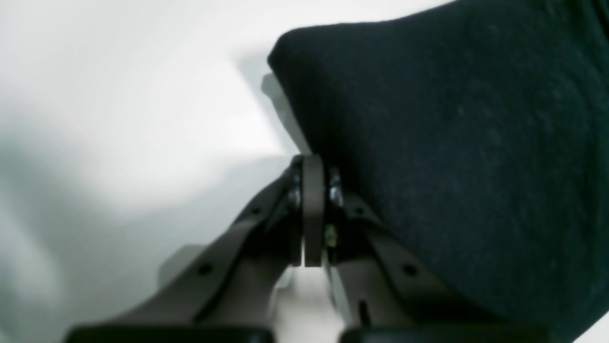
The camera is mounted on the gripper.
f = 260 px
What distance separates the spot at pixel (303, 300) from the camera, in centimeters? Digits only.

12.4

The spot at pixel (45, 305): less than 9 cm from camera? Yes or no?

no

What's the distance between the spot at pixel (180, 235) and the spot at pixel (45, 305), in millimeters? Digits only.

72

